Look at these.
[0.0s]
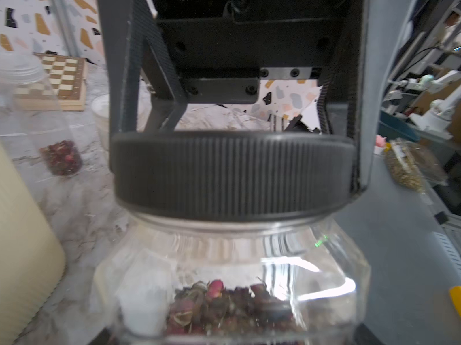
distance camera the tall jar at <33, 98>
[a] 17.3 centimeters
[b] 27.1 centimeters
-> [b] 27.1 centimeters
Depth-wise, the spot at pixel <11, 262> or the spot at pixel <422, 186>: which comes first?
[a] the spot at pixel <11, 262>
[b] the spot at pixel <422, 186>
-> [a] the spot at pixel <11, 262>
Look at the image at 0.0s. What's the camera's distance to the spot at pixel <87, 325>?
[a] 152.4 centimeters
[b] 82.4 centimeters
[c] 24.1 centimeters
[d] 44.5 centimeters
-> [c] 24.1 centimeters
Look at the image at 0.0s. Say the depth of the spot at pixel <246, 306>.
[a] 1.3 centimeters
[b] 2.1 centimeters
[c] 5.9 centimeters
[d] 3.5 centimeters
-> [c] 5.9 centimeters
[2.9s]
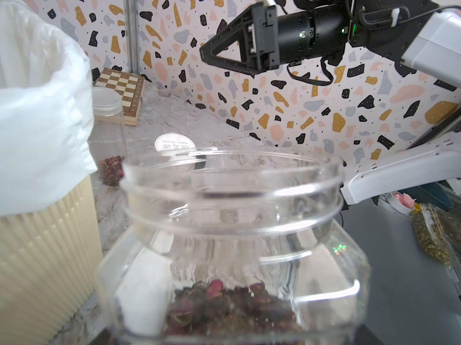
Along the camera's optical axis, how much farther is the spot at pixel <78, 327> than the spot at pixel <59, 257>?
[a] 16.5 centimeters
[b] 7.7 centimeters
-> [b] 7.7 centimeters
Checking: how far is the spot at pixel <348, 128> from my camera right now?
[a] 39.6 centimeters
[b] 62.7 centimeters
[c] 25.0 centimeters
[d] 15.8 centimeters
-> [b] 62.7 centimeters
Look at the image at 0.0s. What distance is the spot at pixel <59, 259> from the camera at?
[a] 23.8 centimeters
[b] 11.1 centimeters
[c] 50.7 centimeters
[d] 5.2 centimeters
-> [a] 23.8 centimeters
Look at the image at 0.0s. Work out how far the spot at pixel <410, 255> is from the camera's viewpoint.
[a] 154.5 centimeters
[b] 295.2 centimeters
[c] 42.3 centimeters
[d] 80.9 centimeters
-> [c] 42.3 centimeters
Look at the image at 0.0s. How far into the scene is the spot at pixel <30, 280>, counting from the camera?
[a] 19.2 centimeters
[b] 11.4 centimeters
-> [a] 19.2 centimeters
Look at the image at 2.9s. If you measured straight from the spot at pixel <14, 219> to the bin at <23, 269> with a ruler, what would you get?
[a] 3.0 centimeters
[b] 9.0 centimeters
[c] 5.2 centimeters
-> [c] 5.2 centimeters
